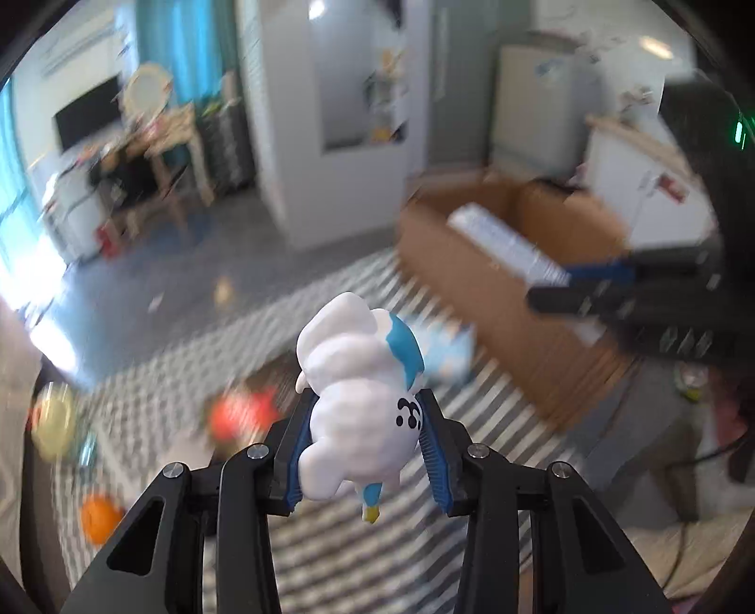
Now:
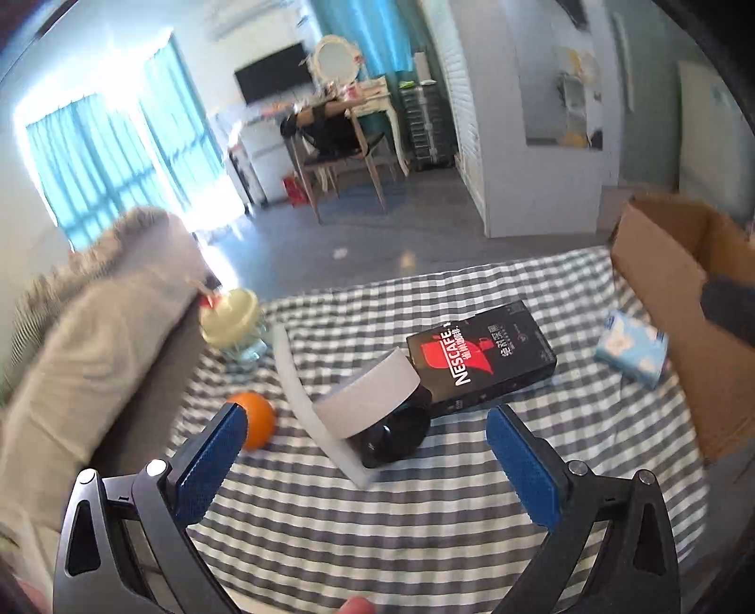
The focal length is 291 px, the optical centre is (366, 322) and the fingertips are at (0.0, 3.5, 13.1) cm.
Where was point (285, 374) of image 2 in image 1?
[116, 470]
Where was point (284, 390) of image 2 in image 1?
[120, 485]
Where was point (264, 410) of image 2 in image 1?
[109, 515]
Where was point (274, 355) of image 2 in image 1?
[103, 452]
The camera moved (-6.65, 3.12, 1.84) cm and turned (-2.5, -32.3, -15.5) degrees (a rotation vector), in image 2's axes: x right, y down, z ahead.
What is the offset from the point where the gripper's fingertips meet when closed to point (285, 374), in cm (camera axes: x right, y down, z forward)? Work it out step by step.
Same point in image 1: (116, 470)
Lens distortion: too large to triangulate
Estimated depth ~ 29.9 cm
Right of the camera ~ -8.6 cm
Down from the camera ~ 5.5 cm
From the fingertips = (right, down, depth) - fingertips = (-8.6, 5.5, 29.9) - (0.0, 3.5, 13.1) = (-8.6, 2.0, 16.8) cm
Would closing now pinch that exact spot? no
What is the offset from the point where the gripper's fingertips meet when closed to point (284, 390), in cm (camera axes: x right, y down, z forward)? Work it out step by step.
Same point in image 1: (120, 485)
Lens distortion: too large to triangulate
Estimated depth ~ 28.6 cm
Right of the camera ~ -8.5 cm
Down from the camera ~ 7.0 cm
From the fingertips = (right, down, depth) - fingertips = (-8.5, 7.0, 28.6) - (0.0, 3.5, 13.1) = (-8.5, 3.5, 15.5) cm
Would closing now pinch that exact spot? no
